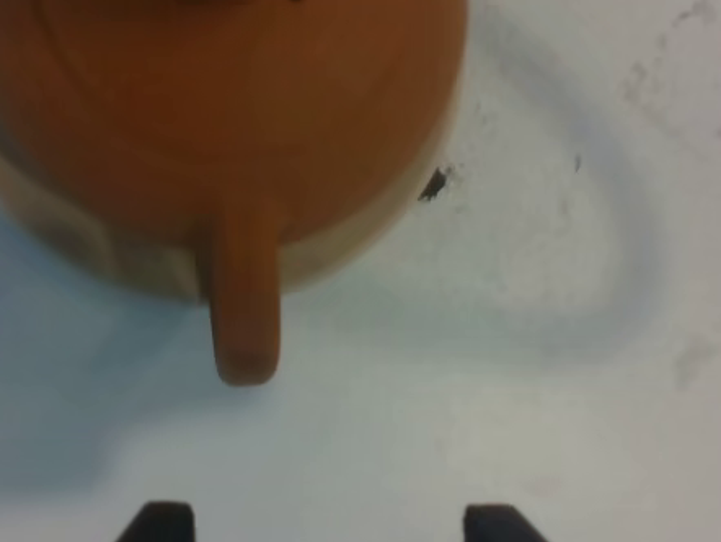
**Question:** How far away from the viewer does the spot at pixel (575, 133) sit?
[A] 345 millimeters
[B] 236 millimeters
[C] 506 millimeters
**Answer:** [B]

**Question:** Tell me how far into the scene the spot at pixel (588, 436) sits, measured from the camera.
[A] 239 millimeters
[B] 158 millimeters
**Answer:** [A]

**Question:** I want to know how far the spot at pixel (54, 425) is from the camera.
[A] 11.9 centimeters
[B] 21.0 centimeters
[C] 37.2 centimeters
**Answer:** [B]

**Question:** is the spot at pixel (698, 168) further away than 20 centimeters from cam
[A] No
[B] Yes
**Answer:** [B]

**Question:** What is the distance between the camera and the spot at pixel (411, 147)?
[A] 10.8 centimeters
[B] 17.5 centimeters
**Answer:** [B]

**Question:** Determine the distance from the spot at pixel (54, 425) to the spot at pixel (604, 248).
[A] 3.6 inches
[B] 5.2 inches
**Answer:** [B]

